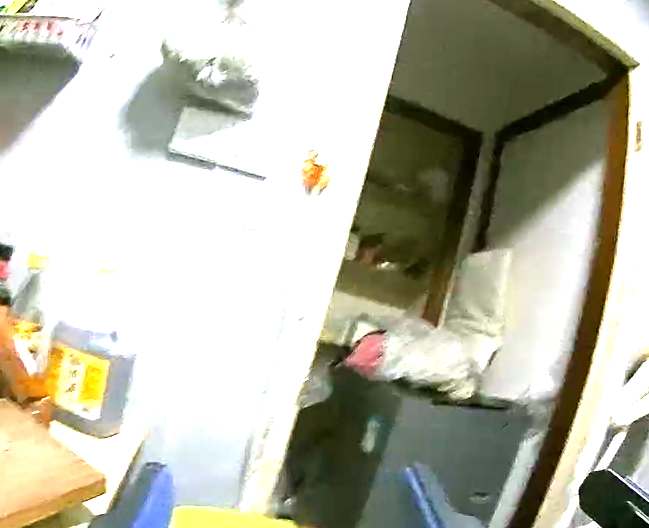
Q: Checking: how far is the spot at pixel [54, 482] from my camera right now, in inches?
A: 13.7
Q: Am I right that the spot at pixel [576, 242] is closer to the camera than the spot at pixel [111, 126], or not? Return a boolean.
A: False
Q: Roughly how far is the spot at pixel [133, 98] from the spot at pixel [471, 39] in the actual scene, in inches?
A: 51.2
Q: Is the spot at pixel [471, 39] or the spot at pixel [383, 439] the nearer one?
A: spot at pixel [383, 439]
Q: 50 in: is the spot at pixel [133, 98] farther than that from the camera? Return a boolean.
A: False
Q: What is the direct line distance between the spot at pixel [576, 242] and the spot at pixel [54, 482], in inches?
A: 60.1
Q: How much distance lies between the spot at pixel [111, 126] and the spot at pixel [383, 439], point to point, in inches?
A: 39.3
